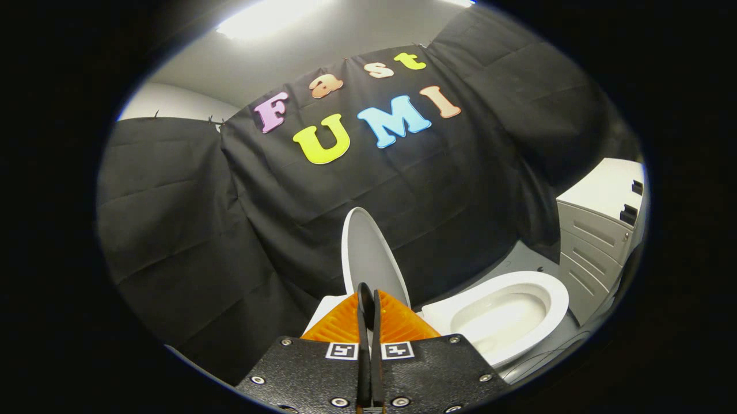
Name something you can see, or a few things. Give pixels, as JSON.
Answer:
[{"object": "toilet lid", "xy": [369, 253]}]

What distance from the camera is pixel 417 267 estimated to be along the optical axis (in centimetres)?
102.7

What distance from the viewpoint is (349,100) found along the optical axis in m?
0.963

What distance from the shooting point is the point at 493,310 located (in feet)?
1.404

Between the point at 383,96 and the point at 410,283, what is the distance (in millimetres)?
1330

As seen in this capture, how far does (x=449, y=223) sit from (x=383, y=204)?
1.324ft

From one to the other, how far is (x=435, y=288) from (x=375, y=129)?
1.149 meters

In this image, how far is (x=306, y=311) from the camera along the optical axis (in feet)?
2.952

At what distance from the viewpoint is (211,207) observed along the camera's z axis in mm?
715

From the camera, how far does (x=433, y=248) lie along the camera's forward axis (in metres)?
1.029

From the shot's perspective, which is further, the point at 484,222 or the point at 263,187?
the point at 484,222

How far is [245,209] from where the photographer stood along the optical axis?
3.017 ft

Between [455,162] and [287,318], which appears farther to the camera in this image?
[455,162]

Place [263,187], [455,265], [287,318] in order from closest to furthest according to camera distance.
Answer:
[287,318] → [263,187] → [455,265]

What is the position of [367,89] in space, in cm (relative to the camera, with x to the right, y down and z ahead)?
(-4.1, -92.1, 96.3)

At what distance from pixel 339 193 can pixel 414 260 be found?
1.946ft

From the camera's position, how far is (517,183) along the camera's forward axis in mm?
1009

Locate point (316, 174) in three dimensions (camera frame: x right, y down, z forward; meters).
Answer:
(-0.311, -0.248, 0.967)
